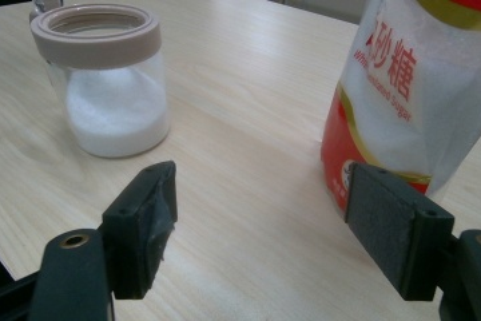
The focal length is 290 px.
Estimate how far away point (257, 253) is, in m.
0.176
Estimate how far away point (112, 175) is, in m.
0.218
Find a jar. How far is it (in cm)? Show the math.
Position in the image: (108, 80)
Edges: (51, 81), (164, 71)
Span in the image = √((164 − 51)² + (81 − 71)²) = 113 px
Physical span ≈ 7.6 cm
Depth = focal length × physical span / span in the image = 290 × 7.6 / 113 = 19.5 cm
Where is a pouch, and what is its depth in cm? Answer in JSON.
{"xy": [413, 94], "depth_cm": 12.2}
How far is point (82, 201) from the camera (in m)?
0.199
